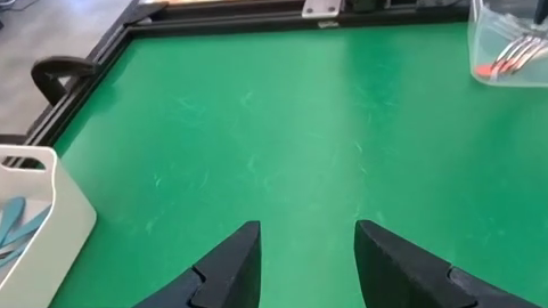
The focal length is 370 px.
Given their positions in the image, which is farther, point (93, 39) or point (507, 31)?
point (93, 39)

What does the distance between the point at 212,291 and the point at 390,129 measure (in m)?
0.333

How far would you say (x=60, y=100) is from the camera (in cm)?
48.6

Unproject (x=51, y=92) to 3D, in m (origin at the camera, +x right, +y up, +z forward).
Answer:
(-0.319, 0.087, 0.532)

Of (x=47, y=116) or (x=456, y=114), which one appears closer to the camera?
(x=456, y=114)

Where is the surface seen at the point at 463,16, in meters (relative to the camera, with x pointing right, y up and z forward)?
(0.232, 0.168, 0.459)

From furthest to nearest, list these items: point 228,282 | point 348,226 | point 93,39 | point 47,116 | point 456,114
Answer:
point 93,39
point 47,116
point 456,114
point 348,226
point 228,282

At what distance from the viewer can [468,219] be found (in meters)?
0.289

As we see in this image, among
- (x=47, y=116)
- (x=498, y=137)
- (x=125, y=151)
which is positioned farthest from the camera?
(x=47, y=116)

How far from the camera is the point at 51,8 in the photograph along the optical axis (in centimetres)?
305.3

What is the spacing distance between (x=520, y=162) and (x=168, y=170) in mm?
332

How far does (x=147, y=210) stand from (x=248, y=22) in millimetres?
312

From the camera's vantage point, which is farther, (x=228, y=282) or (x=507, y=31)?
(x=507, y=31)

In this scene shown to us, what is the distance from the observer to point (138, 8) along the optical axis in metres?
0.626

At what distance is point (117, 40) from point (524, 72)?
539 mm

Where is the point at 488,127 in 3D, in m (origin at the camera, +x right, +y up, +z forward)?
(0.202, 0.025, 0.348)

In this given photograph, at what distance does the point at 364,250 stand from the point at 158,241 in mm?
272

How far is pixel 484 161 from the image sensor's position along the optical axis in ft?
1.060

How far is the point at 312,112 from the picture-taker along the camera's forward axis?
406mm

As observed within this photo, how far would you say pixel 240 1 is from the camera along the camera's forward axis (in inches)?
22.62

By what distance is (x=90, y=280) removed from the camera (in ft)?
1.038

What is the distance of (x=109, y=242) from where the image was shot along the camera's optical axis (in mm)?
339

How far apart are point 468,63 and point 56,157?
1.393 ft
